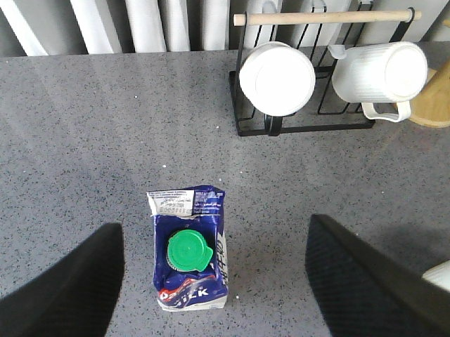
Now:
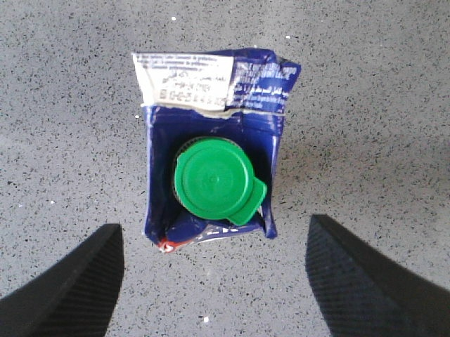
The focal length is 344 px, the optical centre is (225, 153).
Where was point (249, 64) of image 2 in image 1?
[201, 193]
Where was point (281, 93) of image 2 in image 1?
[216, 204]
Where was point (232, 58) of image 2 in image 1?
[193, 190]
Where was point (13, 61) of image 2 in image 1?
[54, 202]
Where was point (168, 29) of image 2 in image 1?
[161, 173]
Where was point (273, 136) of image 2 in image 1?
[215, 225]
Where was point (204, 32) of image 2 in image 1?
[185, 173]
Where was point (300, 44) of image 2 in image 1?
[250, 176]
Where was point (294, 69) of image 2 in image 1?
[221, 193]
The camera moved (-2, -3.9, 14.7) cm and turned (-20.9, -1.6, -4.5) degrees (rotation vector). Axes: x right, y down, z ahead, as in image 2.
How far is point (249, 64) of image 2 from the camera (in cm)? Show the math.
Same point in image 1: (201, 193)
Lens distortion: small
With the camera's turn undone = (201, 193) rotated by (20.9, 1.6, 4.5) degrees = (212, 64)
Disparity in x = 212 - 249 = -37 px
Pixels from centre = 212 - 225 = -13 px
Depth = (focal length * move right - pixels from centre * move ahead) / disparity = (344 * (-2) - (-13) * 14.7) / (-37) = (-688 - (-191.1)) / (-37) = -496.9 / (-37) = 13.4 cm
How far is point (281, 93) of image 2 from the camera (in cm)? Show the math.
Same point in image 1: (216, 204)
Lens distortion: small
With the camera's turn undone = (216, 204) rotated by (20.9, 1.6, 4.5) degrees = (227, 77)
Disparity in x = 227 - 281 = -54 px
Pixels from centre = 227 - 225 = 2 px
Depth = (focal length * move right - pixels from centre * move ahead) / disparity = (344 * (-2) - 2 * 14.7) / (-54) = (-688 - 29.4) / (-54) = -717.4 / (-54) = 13.3 cm
